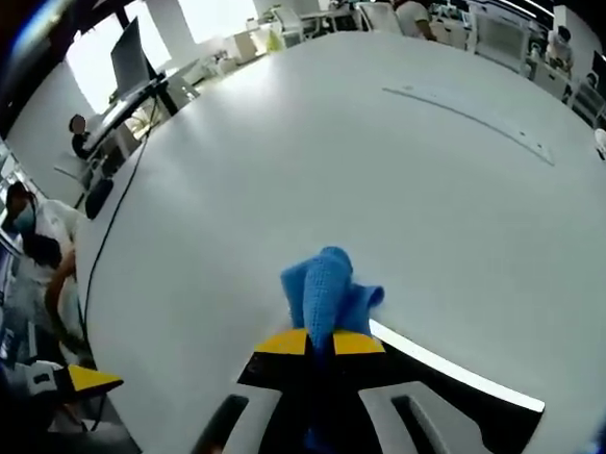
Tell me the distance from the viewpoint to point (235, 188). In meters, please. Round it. 0.22 m
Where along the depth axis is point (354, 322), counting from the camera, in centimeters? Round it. 11 cm
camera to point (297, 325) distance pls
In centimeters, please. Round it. 11 cm
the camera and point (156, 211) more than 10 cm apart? yes
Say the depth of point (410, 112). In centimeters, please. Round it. 23 cm
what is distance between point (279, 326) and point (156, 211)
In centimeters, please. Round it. 22 cm
